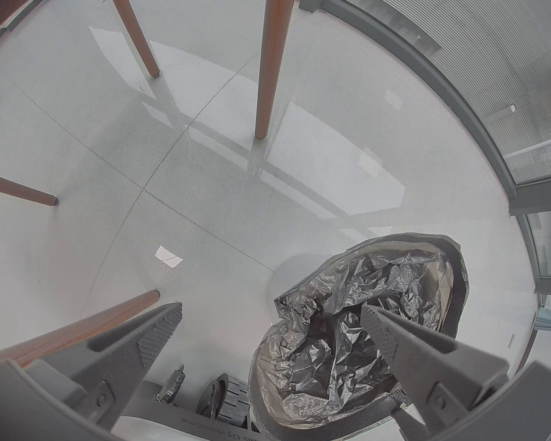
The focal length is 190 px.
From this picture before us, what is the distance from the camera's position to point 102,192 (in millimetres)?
339

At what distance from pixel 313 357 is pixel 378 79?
76.5 centimetres

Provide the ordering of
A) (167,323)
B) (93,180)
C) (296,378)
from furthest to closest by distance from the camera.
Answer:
(93,180) > (296,378) > (167,323)

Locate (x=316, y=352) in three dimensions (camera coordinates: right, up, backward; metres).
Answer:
(0.046, -0.142, -0.181)

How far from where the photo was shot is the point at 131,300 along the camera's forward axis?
0.25m

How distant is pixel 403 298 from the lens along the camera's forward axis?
0.607ft

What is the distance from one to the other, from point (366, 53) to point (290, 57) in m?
0.32

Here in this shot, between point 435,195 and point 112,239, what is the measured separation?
2.969 feet

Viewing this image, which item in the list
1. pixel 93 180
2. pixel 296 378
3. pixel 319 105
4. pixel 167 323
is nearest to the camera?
pixel 167 323

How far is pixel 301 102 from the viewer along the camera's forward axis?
445 mm

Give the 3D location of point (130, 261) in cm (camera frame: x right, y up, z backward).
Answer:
(-31.4, -9.2, -34.6)

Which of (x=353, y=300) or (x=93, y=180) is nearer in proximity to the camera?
(x=353, y=300)

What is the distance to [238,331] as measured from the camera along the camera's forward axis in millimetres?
379

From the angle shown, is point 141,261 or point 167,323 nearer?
point 167,323

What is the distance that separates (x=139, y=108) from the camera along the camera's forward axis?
0.37 m

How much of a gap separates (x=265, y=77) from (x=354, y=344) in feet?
1.20

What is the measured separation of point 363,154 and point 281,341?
477 mm

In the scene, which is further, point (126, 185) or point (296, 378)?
point (126, 185)

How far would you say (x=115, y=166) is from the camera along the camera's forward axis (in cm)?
34.9

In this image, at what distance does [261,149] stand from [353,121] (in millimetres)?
274

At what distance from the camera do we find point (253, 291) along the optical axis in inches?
15.44

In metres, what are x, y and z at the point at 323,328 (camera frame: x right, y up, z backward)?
(0.056, -0.124, -0.200)

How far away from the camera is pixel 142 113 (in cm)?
36.8
